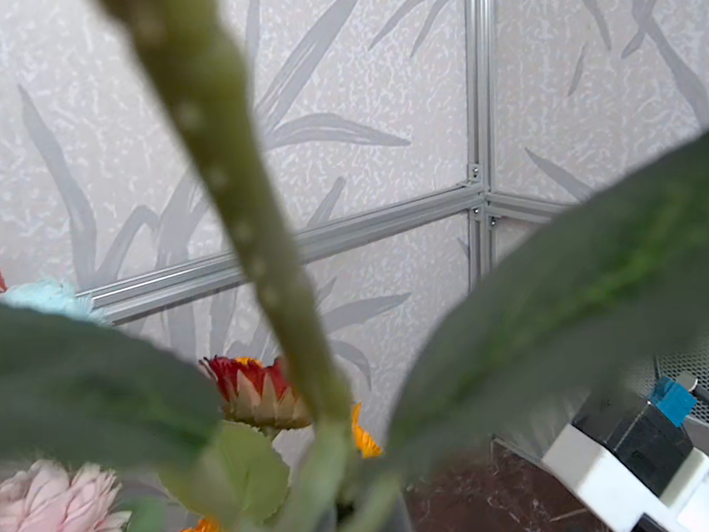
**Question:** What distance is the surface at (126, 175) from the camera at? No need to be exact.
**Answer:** 59 centimeters

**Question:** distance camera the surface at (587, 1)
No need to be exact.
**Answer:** 73 centimeters

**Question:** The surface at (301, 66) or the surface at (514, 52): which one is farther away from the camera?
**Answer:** The surface at (514, 52)

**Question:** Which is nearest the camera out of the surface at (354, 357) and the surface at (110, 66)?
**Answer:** The surface at (110, 66)

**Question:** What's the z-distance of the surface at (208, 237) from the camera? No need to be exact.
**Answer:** 67 centimeters

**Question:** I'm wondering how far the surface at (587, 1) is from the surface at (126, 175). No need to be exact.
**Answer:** 64 centimeters

